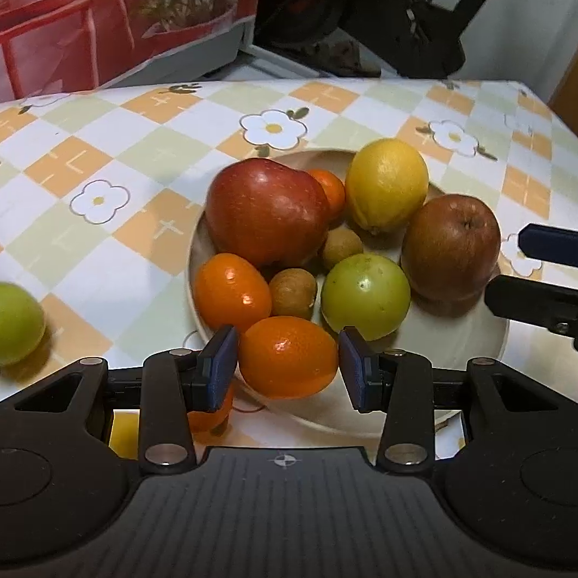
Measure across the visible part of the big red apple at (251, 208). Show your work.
Real size ≈ 6.7 cm
Opposite edges: (208, 192), (325, 236)
Size in pixels = √((325 − 208)² + (236 − 192)²) = 125 px
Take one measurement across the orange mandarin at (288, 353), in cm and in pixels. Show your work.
Real size ≈ 3.2 cm
Opposite edges: (288, 315), (288, 399)
Size in pixels = 399 − 315 = 84 px
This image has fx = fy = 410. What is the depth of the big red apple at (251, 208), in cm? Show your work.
Distance from the camera = focal length × real size ÷ size in pixels = 410 × 6.7 ÷ 125 = 22.0 cm
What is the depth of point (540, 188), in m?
0.345
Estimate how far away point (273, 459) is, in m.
0.061
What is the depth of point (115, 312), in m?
0.215
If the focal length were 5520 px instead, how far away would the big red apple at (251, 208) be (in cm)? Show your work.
Distance from the camera = focal length × real size ÷ size in pixels = 5520 × 6.7 ÷ 125 = 295.9 cm
